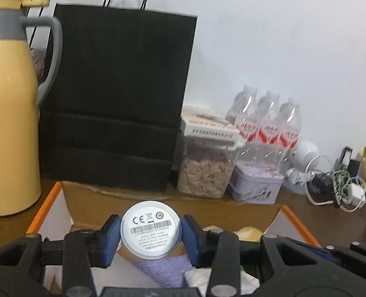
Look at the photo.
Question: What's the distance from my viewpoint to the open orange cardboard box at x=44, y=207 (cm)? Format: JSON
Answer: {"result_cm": 23}

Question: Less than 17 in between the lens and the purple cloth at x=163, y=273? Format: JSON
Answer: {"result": true}

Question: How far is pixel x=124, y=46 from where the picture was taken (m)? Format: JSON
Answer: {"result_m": 0.39}

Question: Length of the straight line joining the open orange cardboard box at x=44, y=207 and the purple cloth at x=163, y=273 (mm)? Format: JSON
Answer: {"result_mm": 148}

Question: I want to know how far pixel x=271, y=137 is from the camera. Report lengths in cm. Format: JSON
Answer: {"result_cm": 55}

